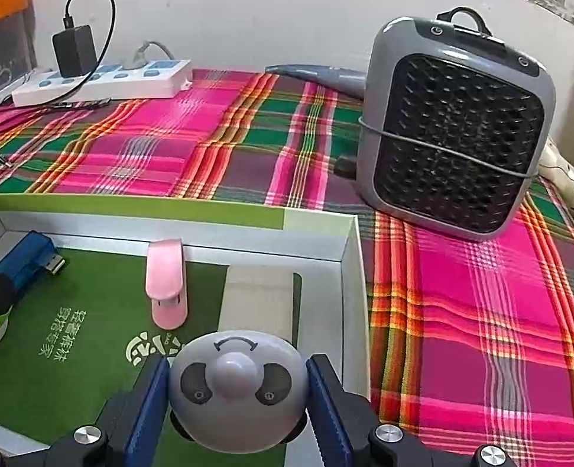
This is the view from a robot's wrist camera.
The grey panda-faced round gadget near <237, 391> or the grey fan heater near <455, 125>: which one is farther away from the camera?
The grey fan heater
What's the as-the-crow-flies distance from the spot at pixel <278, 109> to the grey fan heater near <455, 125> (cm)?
~21.6cm
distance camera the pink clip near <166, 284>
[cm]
~15.7cm
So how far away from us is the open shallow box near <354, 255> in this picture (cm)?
~17.5cm
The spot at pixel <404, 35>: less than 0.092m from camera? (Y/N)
N
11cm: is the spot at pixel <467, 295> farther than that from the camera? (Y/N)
Y
